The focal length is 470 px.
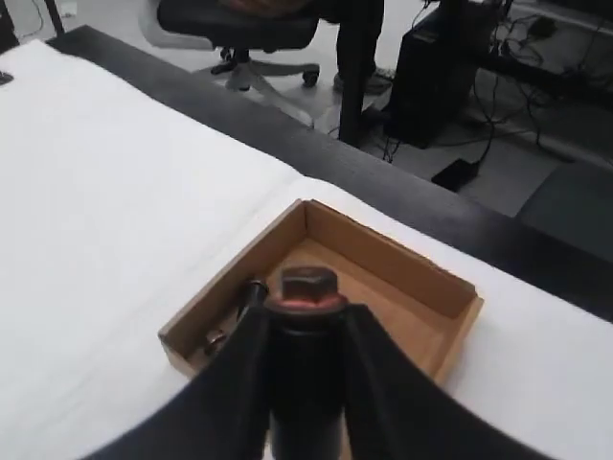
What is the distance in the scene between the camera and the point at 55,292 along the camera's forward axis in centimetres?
35.2

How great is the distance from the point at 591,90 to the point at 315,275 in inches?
79.21

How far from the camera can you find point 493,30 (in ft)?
5.803

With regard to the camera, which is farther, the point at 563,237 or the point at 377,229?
the point at 563,237

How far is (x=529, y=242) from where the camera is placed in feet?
1.357

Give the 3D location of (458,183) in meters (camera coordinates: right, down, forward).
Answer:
(0.478, -0.082, 1.505)

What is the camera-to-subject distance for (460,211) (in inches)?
17.16

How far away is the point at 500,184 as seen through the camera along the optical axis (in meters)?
1.525

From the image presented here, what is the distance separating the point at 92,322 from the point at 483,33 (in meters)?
1.639

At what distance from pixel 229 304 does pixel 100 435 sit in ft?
0.364

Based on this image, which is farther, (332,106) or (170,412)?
(332,106)

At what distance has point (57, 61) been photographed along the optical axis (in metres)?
0.566

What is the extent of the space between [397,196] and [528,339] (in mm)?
164

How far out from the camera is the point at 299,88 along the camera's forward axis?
184.8 centimetres

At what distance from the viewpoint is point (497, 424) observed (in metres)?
0.304

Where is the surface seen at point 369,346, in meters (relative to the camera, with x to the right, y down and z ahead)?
(0.012, 0.027, 0.093)

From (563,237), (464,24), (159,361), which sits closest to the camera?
(159,361)

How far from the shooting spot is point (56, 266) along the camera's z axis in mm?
367

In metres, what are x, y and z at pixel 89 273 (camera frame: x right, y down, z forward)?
(-0.169, 0.050, 0.365)

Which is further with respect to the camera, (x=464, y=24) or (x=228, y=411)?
(x=464, y=24)

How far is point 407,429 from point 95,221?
15.24 inches

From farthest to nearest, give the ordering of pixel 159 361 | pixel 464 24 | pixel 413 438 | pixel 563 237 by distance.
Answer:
1. pixel 464 24
2. pixel 563 237
3. pixel 159 361
4. pixel 413 438

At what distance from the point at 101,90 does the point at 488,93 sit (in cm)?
169.1
